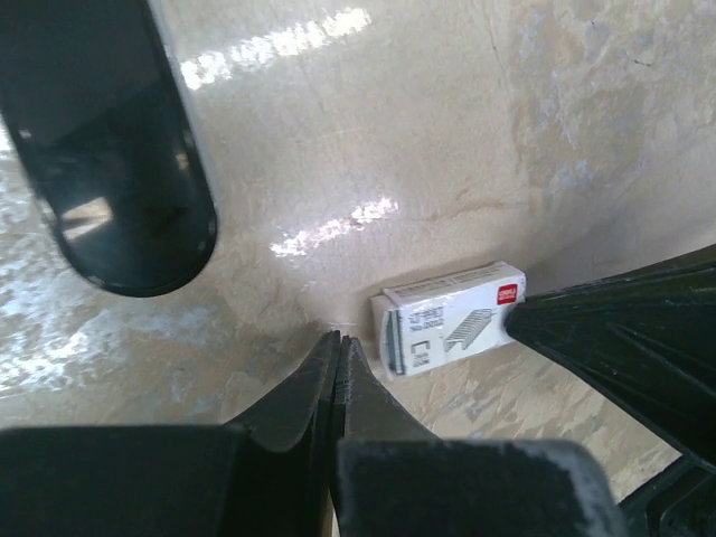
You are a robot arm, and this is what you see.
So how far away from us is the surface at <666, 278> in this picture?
~14.2 centimeters
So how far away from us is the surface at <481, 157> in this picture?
~16.7 centimeters
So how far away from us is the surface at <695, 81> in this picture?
~20.0 centimeters
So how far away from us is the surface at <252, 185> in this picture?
~13.8 centimeters
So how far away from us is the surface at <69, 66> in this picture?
~6.8 centimeters
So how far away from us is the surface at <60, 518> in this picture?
~2.9 centimeters
